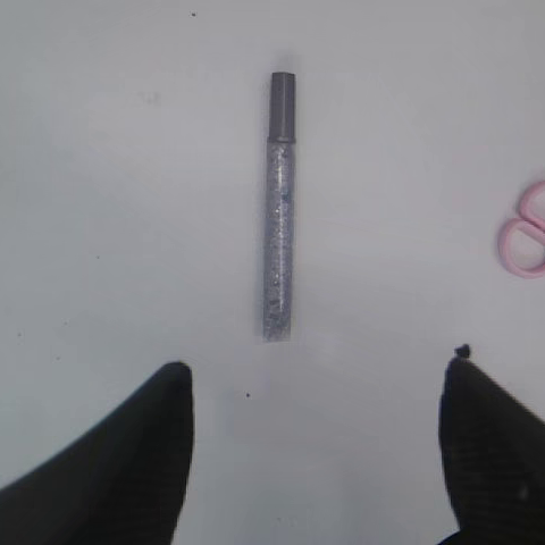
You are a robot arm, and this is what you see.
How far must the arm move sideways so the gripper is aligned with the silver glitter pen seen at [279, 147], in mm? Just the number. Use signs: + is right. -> -16
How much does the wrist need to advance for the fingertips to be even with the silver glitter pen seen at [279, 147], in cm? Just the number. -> 16.4
